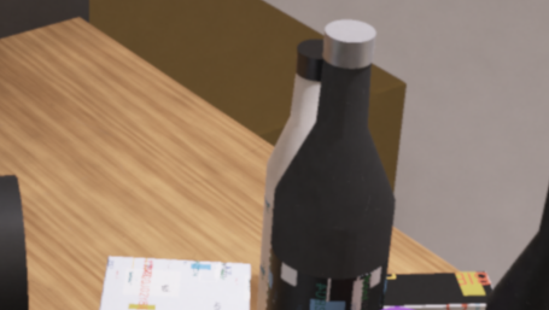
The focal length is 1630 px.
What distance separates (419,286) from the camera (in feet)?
3.631

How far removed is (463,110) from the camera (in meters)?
2.813

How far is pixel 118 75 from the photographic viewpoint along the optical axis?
153.9 cm

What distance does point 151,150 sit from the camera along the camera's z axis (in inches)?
56.01

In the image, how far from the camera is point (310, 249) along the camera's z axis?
0.997 meters

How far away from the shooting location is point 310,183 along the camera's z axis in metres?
0.988

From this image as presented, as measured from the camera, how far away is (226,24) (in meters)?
2.341

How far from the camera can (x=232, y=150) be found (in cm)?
143.1
